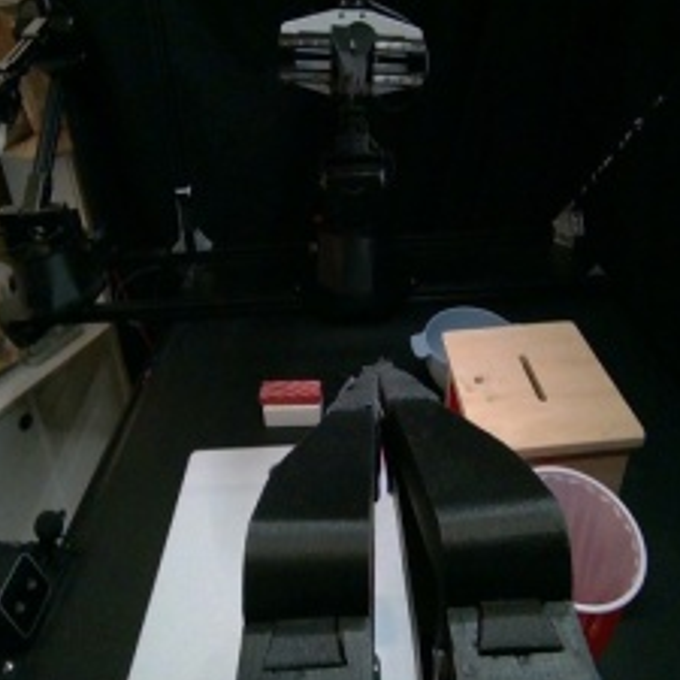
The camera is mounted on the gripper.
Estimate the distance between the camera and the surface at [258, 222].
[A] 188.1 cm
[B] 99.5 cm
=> B
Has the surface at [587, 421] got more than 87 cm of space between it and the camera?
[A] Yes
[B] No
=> B
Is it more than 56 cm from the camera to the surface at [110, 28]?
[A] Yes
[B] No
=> A
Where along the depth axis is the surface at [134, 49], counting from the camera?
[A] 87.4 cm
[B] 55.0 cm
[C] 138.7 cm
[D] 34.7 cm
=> A
